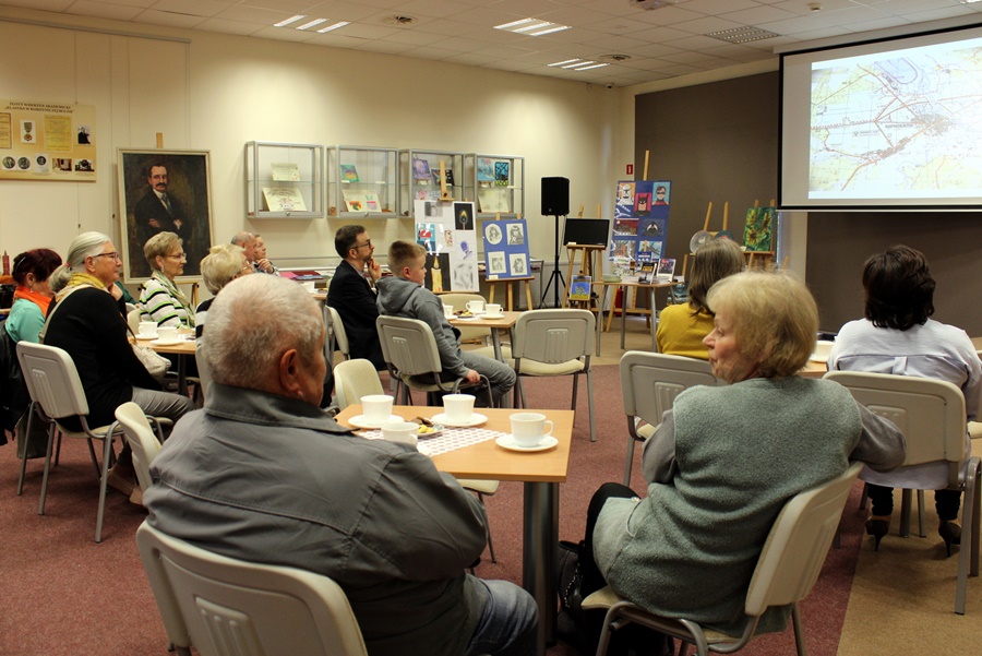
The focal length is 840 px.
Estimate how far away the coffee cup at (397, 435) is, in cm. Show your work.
Opposite edges: (380, 428), (417, 436)
Real size ≈ 10.4 cm
Size in pixels = √((417 − 380)² + (436 − 428)²) = 38 px
Distance from the camera = focal length × real size / size in pixels = 840 × 10.4 / 38 = 229.9 cm
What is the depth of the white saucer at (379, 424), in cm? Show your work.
Opposite edges: (347, 422), (403, 421)
Real size ≈ 17.2 cm
Size in pixels = √((403 − 347)² + (422 − 421)²) = 56 px
Distance from the camera = focal length × real size / size in pixels = 840 × 17.2 / 56 = 258.0 cm
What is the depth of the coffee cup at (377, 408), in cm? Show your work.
Opposite edges: (361, 403), (393, 403)
Real size ≈ 9.9 cm
Size in pixels = 393 − 361 = 32 px
Distance from the camera = focal length × real size / size in pixels = 840 × 9.9 / 32 = 259.9 cm
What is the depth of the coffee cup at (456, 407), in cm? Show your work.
Opposite edges: (443, 404), (474, 404)
Real size ≈ 9.9 cm
Size in pixels = 474 − 443 = 31 px
Distance from the camera = focal length × real size / size in pixels = 840 × 9.9 / 31 = 268.3 cm
